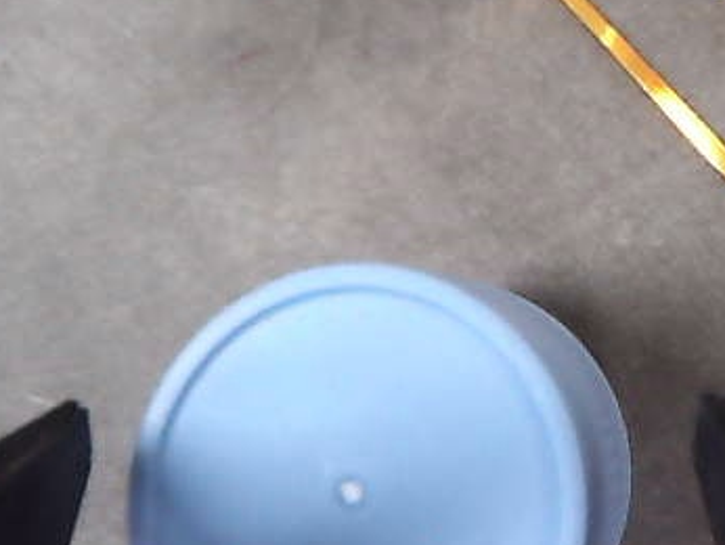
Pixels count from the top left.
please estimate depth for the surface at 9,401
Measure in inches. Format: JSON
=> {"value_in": 11.2}
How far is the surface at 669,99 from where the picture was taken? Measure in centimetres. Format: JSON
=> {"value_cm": 26.5}
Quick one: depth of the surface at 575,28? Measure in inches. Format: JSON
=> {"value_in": 10.8}
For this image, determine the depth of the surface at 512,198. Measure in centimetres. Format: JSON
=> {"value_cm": 26.8}
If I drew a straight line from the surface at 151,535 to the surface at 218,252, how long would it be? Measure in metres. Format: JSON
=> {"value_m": 0.159}
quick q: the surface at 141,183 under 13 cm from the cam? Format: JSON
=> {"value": false}
